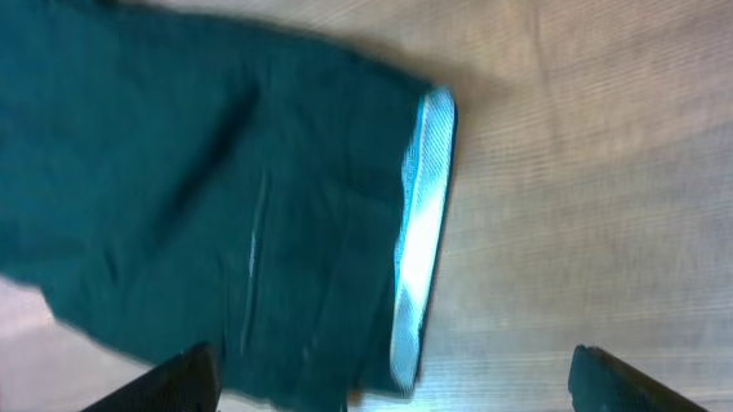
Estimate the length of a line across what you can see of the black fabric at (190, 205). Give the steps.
Real size ~ 27.8 cm
Edge pixels: (153, 361), (234, 21)
Size in the image = sqrt((234 - 153)**2 + (361 - 21)**2) = 350 px
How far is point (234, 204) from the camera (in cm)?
29.6
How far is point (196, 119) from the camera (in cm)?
29.8
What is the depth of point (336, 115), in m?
0.254
